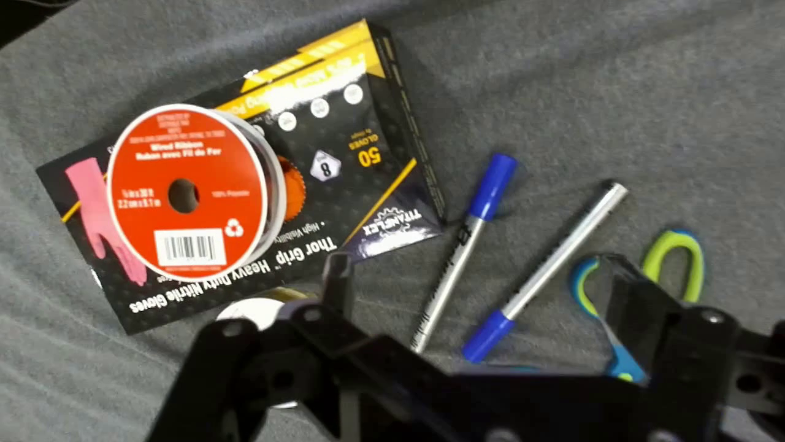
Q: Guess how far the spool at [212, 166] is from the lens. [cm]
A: 24.7 cm
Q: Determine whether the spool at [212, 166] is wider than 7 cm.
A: yes
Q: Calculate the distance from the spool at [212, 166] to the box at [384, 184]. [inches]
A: 3.8 in
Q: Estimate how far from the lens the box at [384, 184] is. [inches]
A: 10.7 in
